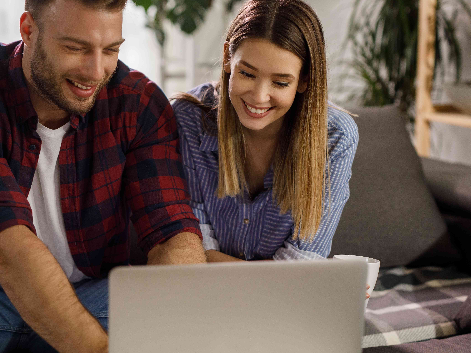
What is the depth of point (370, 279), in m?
1.24
